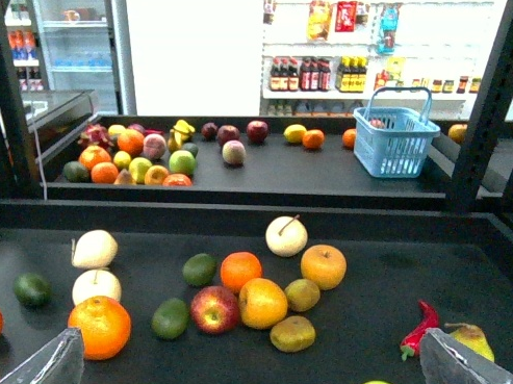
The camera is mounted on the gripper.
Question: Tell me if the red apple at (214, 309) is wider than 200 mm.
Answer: no

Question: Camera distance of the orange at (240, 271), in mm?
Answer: approximately 768 mm

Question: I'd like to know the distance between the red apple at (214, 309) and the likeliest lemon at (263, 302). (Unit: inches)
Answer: approximately 3.2 in

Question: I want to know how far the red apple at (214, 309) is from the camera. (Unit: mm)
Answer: approximately 690 mm

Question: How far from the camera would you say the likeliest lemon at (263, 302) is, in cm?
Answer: approximately 68.6 cm

